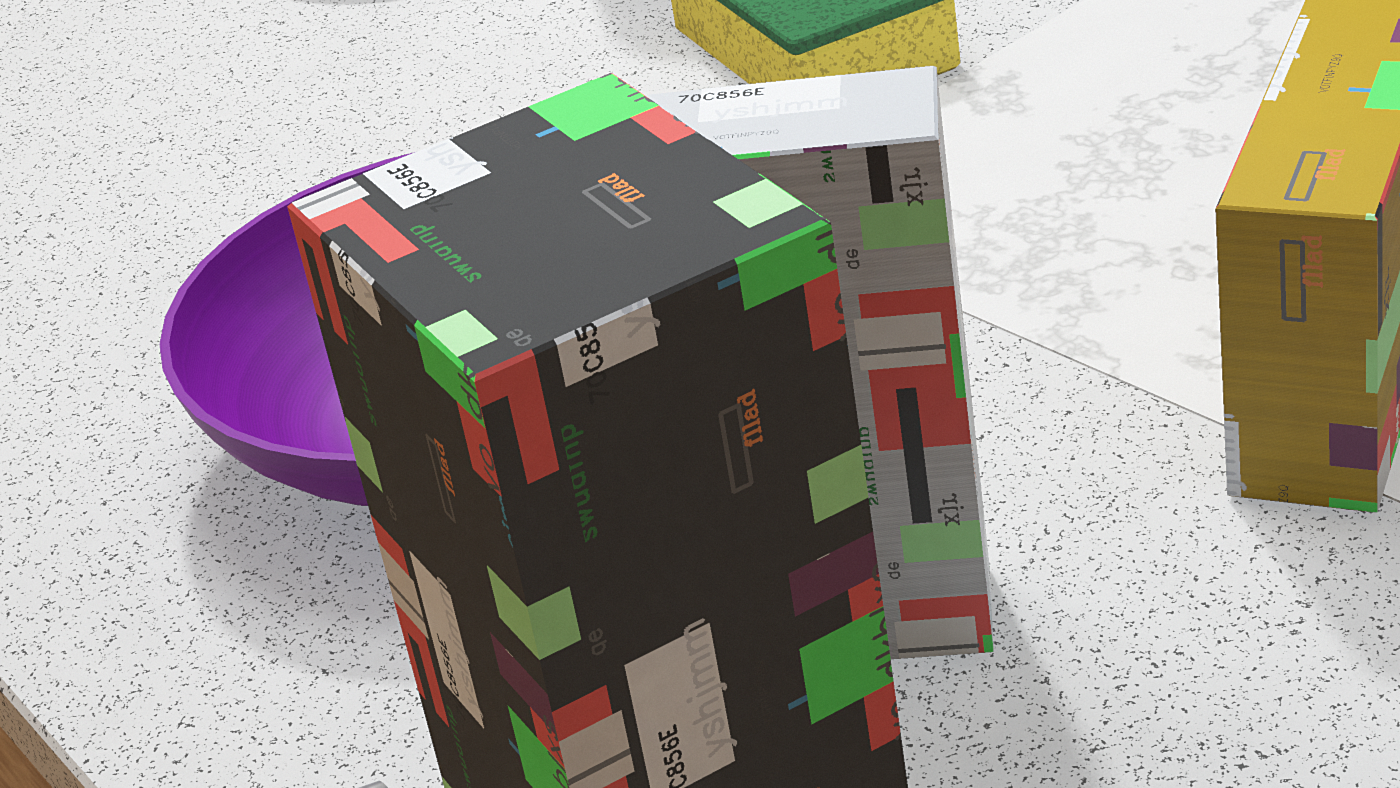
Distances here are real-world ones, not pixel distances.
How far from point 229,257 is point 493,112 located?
178 millimetres

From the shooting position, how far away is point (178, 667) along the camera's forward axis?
741mm

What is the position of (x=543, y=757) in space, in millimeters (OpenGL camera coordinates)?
(-29, -67, -493)

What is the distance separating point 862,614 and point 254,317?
14.99 inches

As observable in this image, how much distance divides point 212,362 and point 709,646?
0.364 meters

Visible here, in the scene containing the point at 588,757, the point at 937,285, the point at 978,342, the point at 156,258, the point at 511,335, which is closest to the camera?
the point at 511,335

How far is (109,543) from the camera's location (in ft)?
2.609

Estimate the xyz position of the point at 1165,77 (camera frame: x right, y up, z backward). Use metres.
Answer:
(0.164, 0.111, -0.934)

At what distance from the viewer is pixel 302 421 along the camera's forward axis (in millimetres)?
819

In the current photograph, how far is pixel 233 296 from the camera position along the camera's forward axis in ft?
2.743

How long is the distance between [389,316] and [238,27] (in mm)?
647

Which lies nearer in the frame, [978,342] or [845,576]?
[845,576]

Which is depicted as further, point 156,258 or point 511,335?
point 156,258

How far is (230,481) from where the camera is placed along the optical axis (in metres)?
0.813

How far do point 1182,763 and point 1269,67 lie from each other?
353 mm

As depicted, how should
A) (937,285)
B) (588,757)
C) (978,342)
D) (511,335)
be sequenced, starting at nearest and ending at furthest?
(511,335) → (588,757) → (937,285) → (978,342)

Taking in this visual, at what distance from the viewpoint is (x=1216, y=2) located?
0.974 metres

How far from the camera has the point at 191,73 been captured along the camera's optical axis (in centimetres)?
105.2

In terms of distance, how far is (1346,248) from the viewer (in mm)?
674

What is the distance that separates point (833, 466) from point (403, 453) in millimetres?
80

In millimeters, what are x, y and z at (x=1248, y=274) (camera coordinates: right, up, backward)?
(142, 31, -690)

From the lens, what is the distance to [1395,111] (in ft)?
2.320

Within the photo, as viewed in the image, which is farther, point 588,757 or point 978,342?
point 978,342
